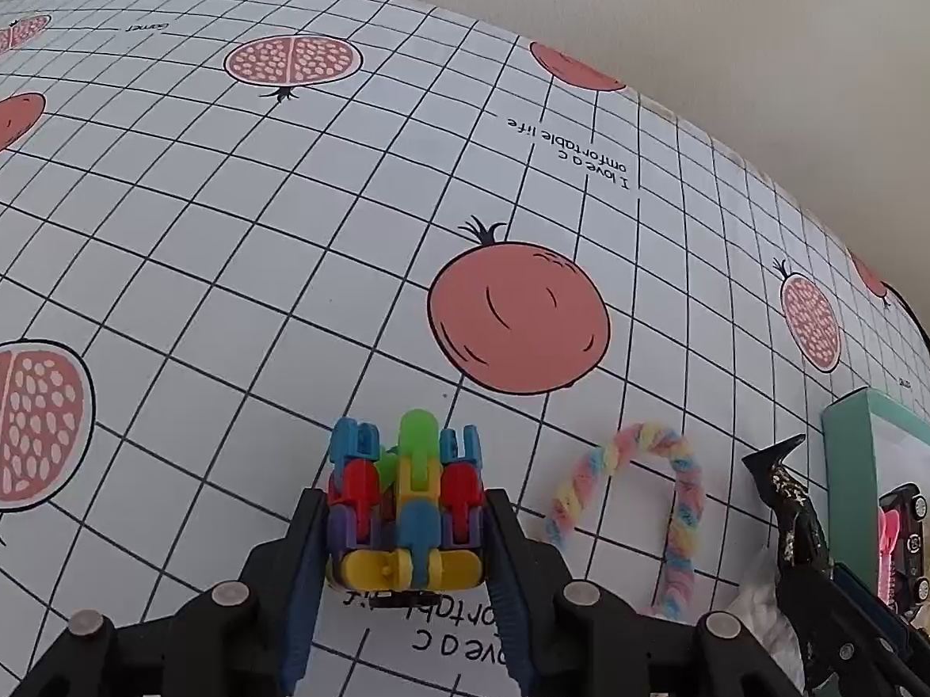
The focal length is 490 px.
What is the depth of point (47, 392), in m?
0.126
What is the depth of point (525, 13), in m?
0.246
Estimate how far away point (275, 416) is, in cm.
13.8
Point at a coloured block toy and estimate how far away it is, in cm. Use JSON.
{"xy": [403, 519], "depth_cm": 9.5}
